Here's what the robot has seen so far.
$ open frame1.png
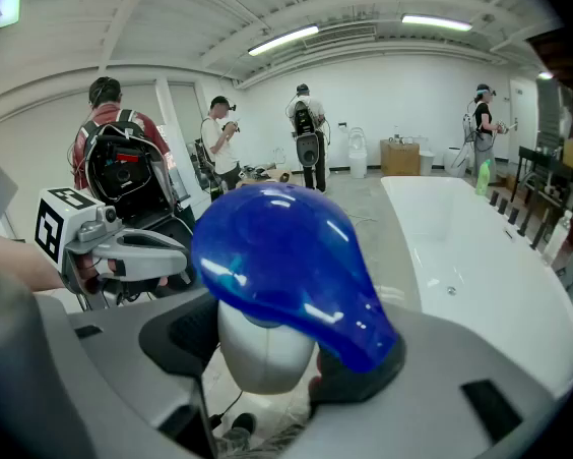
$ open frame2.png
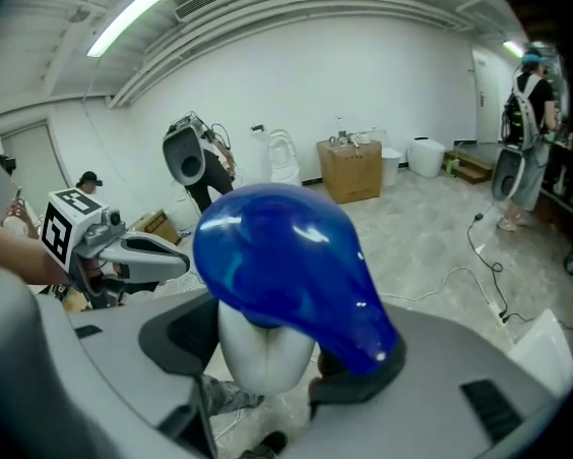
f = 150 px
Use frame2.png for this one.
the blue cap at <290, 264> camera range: 8 cm
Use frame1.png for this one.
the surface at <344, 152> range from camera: 326 cm
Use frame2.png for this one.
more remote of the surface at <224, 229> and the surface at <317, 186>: the surface at <317, 186>
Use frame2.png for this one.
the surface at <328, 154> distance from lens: 156 cm
